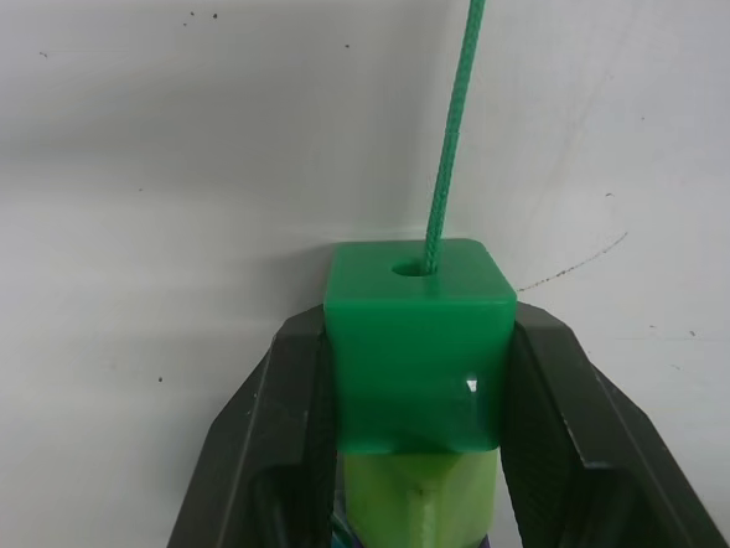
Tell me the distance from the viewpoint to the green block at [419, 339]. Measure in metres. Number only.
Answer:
0.074
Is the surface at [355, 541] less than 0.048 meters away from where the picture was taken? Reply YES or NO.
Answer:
NO.
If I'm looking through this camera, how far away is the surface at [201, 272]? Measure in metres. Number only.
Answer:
0.105
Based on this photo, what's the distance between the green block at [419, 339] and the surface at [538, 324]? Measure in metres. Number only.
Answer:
0.019
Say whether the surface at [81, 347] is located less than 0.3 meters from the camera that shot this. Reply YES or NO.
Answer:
YES.
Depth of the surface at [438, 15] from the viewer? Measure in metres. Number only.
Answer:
0.085
